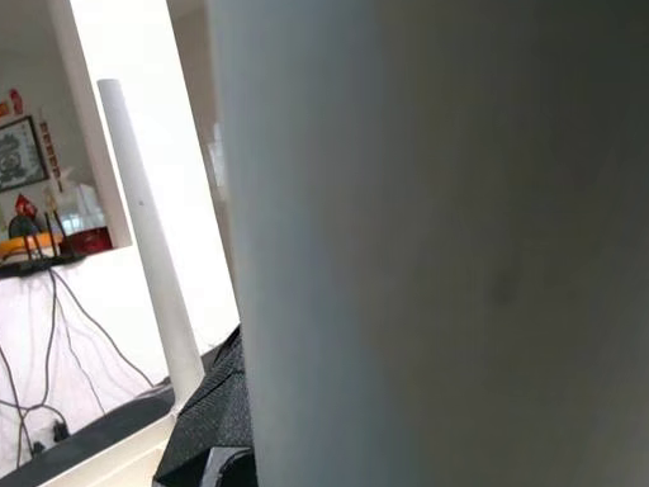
**What's the distance from my viewpoint to the surface at [564, 434]?
(A) 3 cm
(B) 5 cm
(C) 10 cm
(D) 19 cm**
B

**When you look at this photo, can you tell me which of the two, the surface at [74, 485] or the surface at [354, 45], is positioned farther away from the camera that took it?
(A) the surface at [354, 45]
(B) the surface at [74, 485]**
B

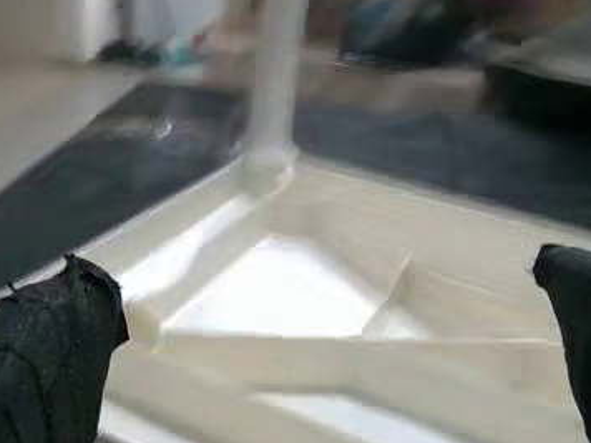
**What's the distance from my viewpoint to the surface at [470, 332]?
(A) 20 cm
(B) 10 cm
(C) 38 cm**
C

**When you look at this photo, can you tell me which of the two, the surface at [150, 130] or the surface at [268, 321], is positioned farther away from the camera that took it?
(A) the surface at [268, 321]
(B) the surface at [150, 130]**
B

